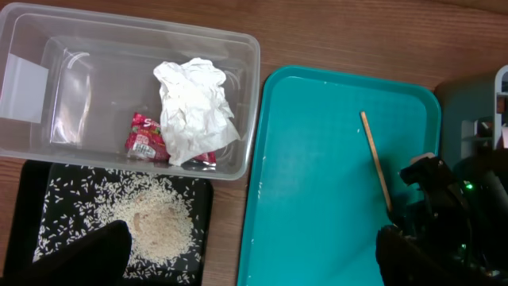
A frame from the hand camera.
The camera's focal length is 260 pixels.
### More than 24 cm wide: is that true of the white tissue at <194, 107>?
no

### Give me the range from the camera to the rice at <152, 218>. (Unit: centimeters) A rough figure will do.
That's 40 cm.

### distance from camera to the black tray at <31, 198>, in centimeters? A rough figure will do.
Roughly 38 cm.

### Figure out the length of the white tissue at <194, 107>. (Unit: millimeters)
Probably 139 mm.

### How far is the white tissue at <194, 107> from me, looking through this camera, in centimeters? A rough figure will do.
Roughly 37 cm.

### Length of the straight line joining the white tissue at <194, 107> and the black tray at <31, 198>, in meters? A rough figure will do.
I'd say 0.28 m.

